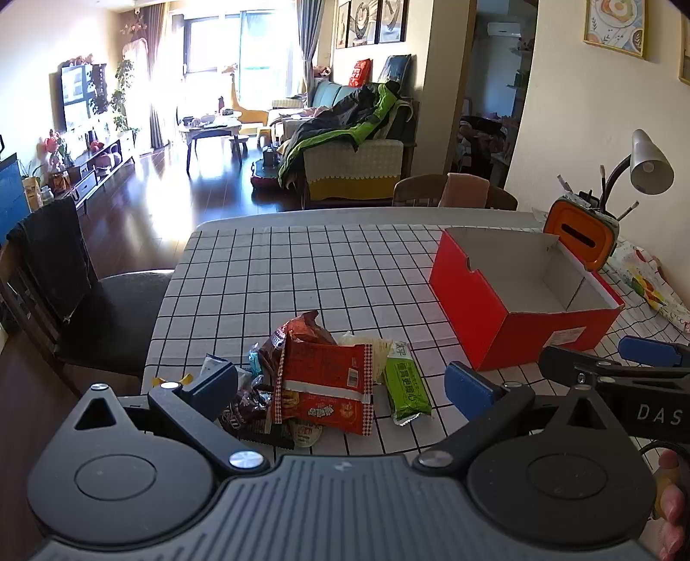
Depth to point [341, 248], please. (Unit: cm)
62.5

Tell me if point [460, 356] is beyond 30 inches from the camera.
No

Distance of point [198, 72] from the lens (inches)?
134.3

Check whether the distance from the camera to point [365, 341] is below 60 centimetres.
Yes

